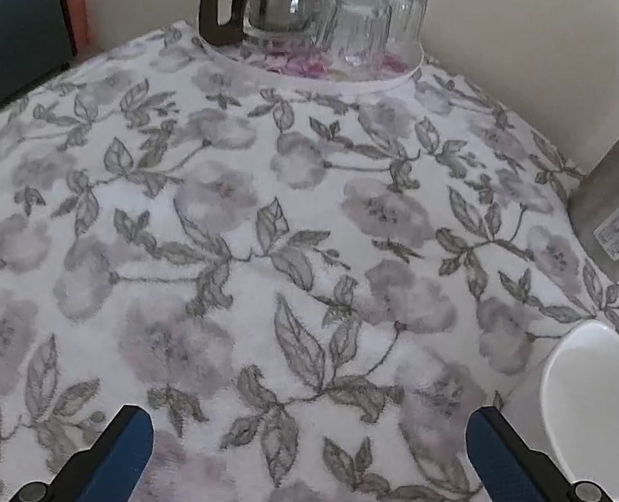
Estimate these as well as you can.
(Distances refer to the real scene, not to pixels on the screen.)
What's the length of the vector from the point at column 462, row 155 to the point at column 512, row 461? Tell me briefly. About 33.6 centimetres.
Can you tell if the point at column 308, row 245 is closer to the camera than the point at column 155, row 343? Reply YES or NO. NO
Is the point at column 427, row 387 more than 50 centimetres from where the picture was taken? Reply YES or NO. NO
